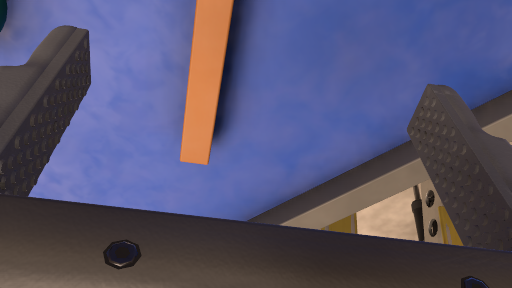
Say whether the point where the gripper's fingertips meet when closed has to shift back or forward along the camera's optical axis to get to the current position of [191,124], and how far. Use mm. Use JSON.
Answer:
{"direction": "forward", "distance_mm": 224}

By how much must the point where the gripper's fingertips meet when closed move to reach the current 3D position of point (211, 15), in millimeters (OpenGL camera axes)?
(-33, 71, -168)

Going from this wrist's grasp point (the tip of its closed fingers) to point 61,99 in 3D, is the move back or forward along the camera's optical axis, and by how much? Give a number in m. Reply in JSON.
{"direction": "back", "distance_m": 0.032}

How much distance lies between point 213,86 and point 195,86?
14 millimetres

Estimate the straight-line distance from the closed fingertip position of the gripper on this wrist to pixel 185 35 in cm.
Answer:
23.2

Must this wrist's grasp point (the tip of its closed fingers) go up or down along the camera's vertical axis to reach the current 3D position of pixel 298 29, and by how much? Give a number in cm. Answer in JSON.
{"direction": "up", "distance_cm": 7.2}

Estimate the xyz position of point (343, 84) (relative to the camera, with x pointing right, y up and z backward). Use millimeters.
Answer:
(77, 52, -394)

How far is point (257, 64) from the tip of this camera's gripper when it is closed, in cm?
23.5

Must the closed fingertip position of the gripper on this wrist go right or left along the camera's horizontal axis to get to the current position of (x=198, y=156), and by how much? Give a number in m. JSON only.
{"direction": "left", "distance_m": 0.052}

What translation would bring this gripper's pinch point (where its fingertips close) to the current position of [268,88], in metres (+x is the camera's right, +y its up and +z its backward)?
(0.009, 0.028, -0.244)

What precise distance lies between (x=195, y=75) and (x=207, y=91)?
17 millimetres

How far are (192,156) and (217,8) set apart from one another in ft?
0.445

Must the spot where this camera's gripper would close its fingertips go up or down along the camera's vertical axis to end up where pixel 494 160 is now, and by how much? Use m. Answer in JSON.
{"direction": "down", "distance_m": 0.025}

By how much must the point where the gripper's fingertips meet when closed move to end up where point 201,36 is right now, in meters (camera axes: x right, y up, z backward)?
(-0.041, 0.058, -0.177)

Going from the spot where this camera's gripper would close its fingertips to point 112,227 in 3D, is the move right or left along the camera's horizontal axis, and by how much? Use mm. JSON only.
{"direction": "left", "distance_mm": 21}

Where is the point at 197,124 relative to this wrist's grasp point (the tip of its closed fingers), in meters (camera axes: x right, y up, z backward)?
(-0.050, -0.004, -0.224)

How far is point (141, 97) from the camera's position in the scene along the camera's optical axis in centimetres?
39.9

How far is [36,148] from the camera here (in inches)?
4.20

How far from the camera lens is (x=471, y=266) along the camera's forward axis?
0.069 m

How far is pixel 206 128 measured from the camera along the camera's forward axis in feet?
1.238
